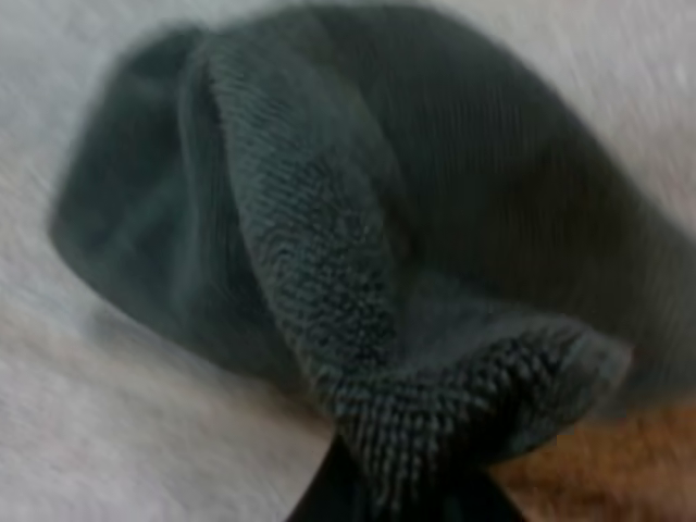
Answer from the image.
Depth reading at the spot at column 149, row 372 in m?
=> ~0.255 metres
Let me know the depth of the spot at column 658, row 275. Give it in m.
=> ~0.267 metres
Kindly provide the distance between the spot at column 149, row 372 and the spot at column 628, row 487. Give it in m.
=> ~0.184 metres
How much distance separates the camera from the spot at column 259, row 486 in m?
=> ~0.250 metres
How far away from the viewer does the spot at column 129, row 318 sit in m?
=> ~0.256 metres
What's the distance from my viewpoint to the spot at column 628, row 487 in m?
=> ~0.246 metres
